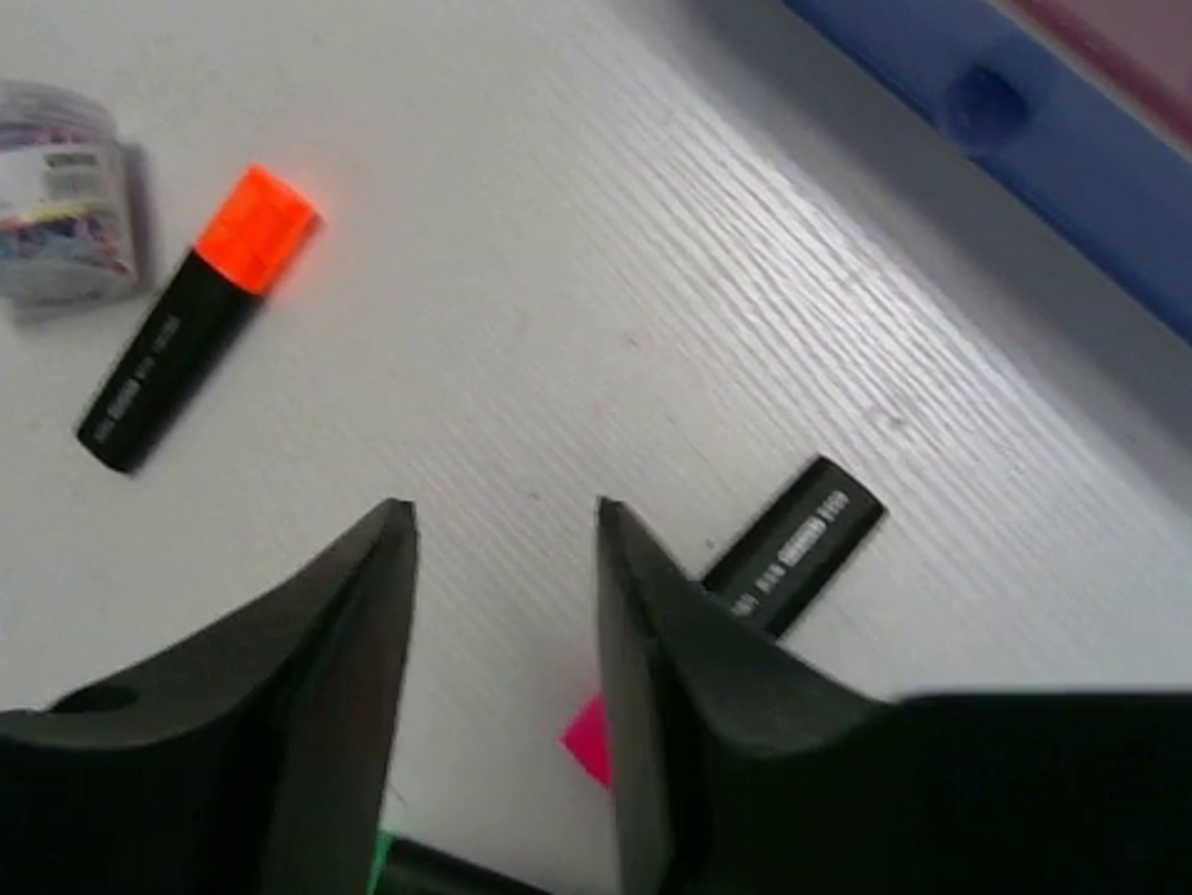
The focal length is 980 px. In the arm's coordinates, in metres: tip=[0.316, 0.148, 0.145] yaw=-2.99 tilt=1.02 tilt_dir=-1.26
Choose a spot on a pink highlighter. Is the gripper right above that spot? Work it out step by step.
Pink highlighter: pixel (776, 569)
Going straight down, the gripper lands at: (640, 528)
Offset right in the image ≈ 0.037 m
Offset up in the image ≈ -0.010 m
Image right, in the arm's axes = (cos(yaw), sin(yaw)) = (cos(-2.99), sin(-2.99)) = (-0.989, -0.151)
Image up, in the arm's axes = (-sin(yaw), cos(yaw)) = (0.151, -0.989)
Move = offset right × image right + offset up × image up = 0.037 × (-0.989, -0.151) + (-0.010) × (0.151, -0.989) = (-0.038, 0.004) m
Target = tip + move = (0.316, 0.148) + (-0.038, 0.004) = (0.278, 0.152) m
Distance to move = √((-0.038)² + 0.004²) = 0.038 m
Lined up (within 0.02 m)? 0.038 ≥ 0.02, so no
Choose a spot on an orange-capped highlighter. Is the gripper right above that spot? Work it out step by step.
Orange-capped highlighter: pixel (243, 250)
Going straight down, the gripper lands at: (640, 528)
Offset right in the image ≈ -0.119 m
Offset up in the image ≈ 0.083 m
Image right, in the arm's axes = (cos(yaw), sin(yaw)) = (cos(-2.99), sin(-2.99)) = (-0.989, -0.151)
Image up, in the arm's axes = (-sin(yaw), cos(yaw)) = (0.151, -0.989)
Move = offset right × image right + offset up × image up = -0.119 × (-0.989, -0.151) + 0.083 × (0.151, -0.989) = (0.130, -0.064) m
Target = tip + move = (0.316, 0.148) + (0.130, -0.064) = (0.446, 0.084) m
Distance to move = √(0.130² + (-0.064)²) = 0.145 m
Lined up (within 0.02 m)? 0.145 ≥ 0.02, so no
